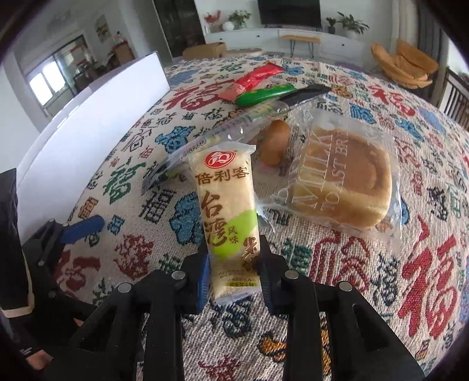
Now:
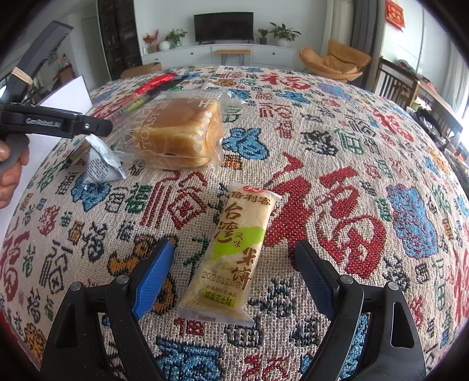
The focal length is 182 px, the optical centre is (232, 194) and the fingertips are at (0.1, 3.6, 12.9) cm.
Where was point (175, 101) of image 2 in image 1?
[352, 144]
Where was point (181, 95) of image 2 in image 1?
[350, 131]
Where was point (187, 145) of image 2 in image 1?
[374, 220]
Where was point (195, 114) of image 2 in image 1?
[379, 175]
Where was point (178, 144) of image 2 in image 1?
[363, 215]
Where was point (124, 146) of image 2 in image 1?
[291, 200]
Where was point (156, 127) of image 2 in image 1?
[345, 190]
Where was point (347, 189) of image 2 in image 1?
[449, 261]
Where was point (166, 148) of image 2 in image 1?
[344, 213]
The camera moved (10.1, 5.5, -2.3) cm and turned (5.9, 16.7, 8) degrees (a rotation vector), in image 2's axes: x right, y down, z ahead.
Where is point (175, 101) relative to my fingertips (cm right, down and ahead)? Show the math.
Match in image 1: (352, 144)
Lens distortion: too large to triangulate
Depth ≈ 15.1 cm
Right of the camera ≈ -5.4 cm
Down from the camera ≈ -8.8 cm
From the fingertips = (right, down, depth) - fingertips = (-5.4, -8.8, 15.1) - (0.1, 3.6, 12.9) = (-5.5, -12.4, 2.2) cm
Is that point where the fingertips would close? no
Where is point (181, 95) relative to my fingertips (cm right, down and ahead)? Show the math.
Match in image 1: (350, 131)
Lens distortion: too large to triangulate
Depth ≈ 16.1 cm
Right of the camera ≈ -5.2 cm
Down from the camera ≈ -10.2 cm
From the fingertips = (right, down, depth) - fingertips = (-5.2, -10.2, 16.1) - (0.1, 3.6, 12.9) = (-5.3, -13.8, 3.2) cm
Is that point where the fingertips would close? no
